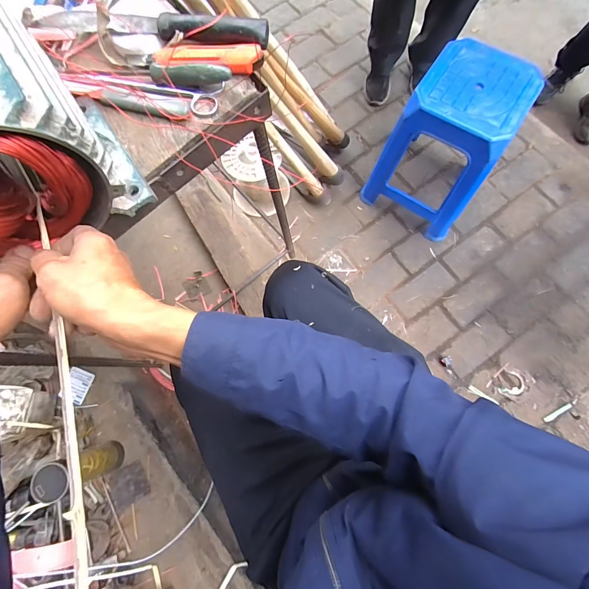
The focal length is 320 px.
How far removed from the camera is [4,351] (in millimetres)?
472

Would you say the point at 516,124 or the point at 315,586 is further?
the point at 516,124

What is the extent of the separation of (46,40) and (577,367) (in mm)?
1537

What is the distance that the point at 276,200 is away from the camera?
65.3 centimetres

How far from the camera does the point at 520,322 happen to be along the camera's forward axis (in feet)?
3.62

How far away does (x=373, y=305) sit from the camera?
3.761 feet

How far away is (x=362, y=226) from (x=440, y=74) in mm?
511

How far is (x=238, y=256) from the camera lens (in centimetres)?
94.8

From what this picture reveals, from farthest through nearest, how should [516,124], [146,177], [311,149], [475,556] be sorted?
[311,149] → [516,124] → [146,177] → [475,556]

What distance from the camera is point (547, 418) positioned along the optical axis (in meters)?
1.02

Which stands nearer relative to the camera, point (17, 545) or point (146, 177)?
point (146, 177)

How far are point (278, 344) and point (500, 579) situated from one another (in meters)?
0.18

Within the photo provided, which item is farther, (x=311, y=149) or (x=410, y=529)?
(x=311, y=149)

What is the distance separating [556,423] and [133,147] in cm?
135.1

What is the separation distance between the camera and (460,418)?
21.8 cm

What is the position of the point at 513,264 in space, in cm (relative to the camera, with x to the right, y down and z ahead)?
(80.8, -10.9, 116.8)

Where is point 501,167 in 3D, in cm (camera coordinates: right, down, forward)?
(86.1, -53.1, 132.1)

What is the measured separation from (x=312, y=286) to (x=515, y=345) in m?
0.95

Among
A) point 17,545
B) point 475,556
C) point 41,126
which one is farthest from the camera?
point 17,545

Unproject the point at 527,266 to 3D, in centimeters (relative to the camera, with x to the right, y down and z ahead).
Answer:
(85.7, -10.1, 116.5)

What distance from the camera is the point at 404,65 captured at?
4.742 feet

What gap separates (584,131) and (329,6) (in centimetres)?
146.2

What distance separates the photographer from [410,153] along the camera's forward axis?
4.453 ft
